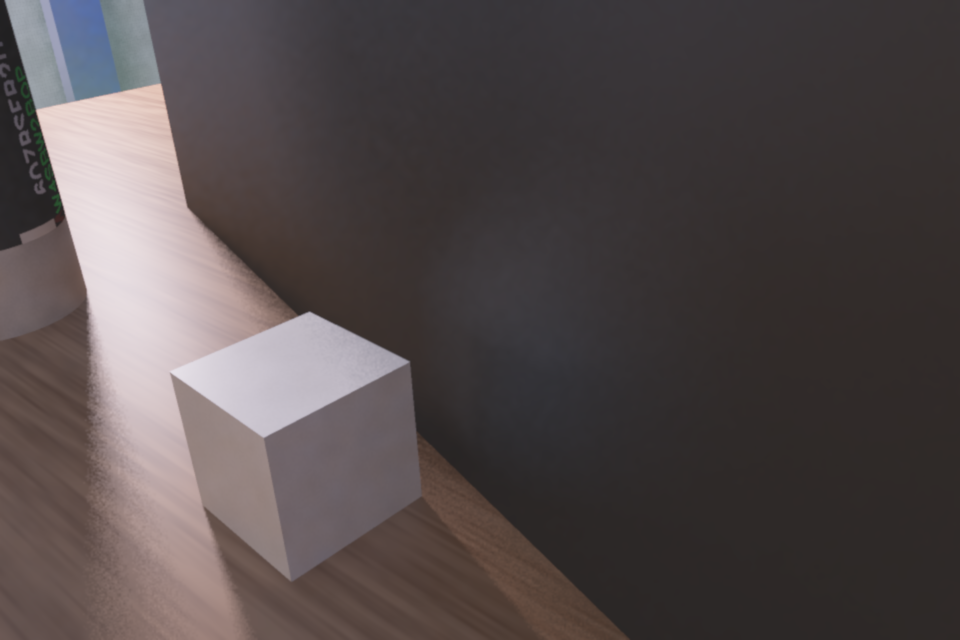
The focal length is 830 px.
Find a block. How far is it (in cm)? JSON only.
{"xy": [300, 438], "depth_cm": 22.0}
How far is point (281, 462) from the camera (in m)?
0.217
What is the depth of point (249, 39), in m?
0.329
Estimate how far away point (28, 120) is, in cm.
35.9
